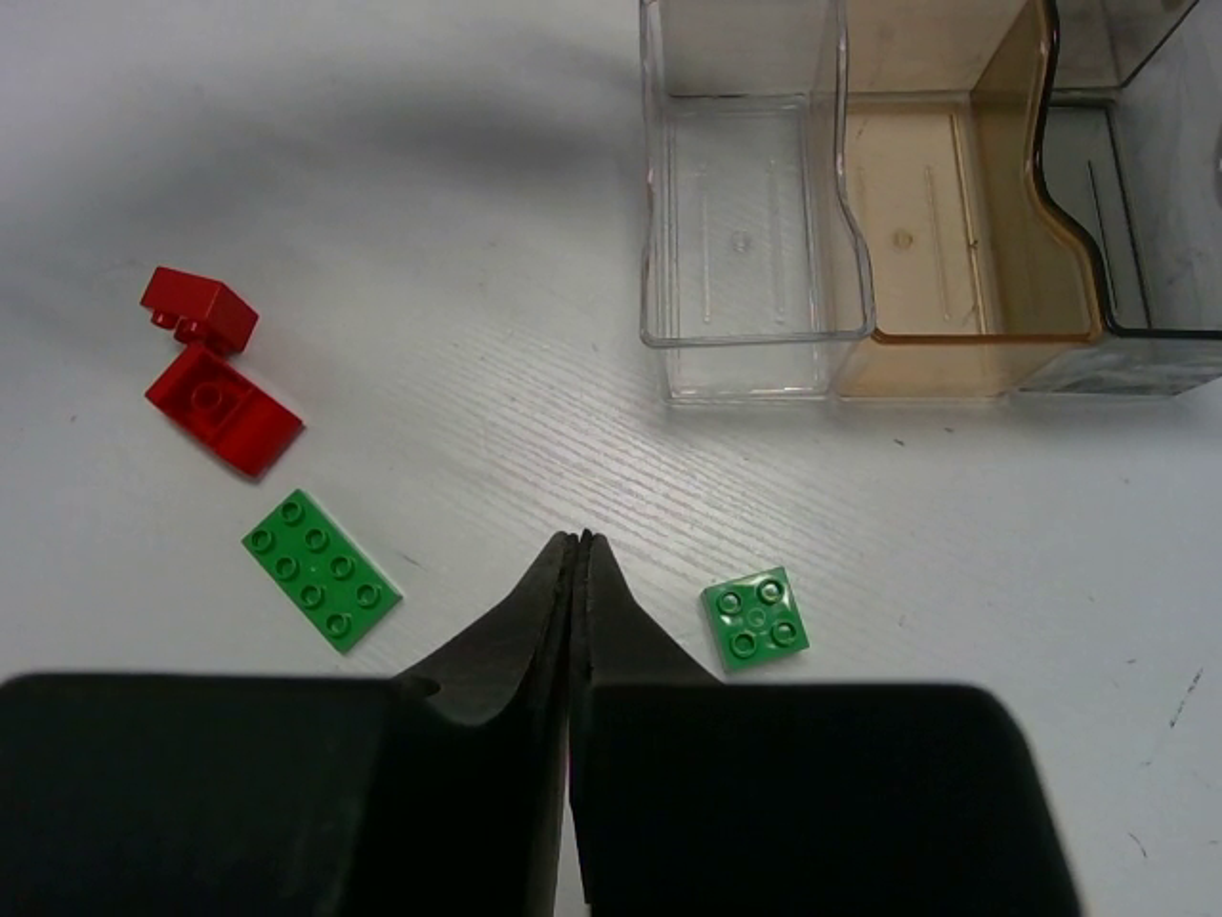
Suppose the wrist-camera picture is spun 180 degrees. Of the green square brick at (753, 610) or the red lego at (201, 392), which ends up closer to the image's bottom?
The red lego.
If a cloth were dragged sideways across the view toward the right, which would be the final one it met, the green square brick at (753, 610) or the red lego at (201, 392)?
The green square brick.
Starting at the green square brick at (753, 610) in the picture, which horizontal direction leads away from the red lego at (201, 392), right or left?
Right.
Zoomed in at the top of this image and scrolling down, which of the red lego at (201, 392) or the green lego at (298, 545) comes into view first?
The red lego.
